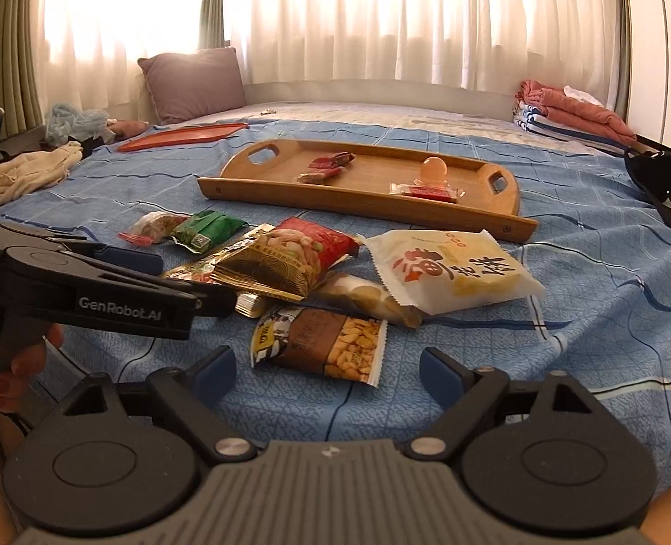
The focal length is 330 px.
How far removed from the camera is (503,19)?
118.9 centimetres

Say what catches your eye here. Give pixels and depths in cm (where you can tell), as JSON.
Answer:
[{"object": "brown peanut packet", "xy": [322, 343], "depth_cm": 16.2}, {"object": "wooden tray", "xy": [291, 194], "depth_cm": 34.9}, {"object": "pillow", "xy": [191, 82], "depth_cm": 135.2}, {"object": "orange tray", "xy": [183, 135]}]

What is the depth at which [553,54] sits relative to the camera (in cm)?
120.9

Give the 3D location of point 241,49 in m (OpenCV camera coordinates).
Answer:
(-0.561, -1.341, 1.637)

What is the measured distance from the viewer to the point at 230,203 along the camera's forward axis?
0.37 m

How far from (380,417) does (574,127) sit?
1507 mm

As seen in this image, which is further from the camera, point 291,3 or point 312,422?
point 291,3

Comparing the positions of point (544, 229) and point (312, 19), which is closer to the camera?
point (544, 229)

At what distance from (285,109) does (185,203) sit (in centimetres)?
118.8

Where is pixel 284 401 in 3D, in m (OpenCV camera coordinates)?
(-0.023, 0.058, 0.143)

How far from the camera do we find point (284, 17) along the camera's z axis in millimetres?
1475

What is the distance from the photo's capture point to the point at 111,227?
30.8 cm

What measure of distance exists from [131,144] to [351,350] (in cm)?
99.6

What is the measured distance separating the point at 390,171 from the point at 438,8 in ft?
4.89

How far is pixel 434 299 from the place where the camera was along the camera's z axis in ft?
0.61

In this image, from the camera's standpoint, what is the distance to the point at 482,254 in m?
0.22

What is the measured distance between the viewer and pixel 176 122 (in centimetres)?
133.5

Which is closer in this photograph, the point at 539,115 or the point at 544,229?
the point at 544,229
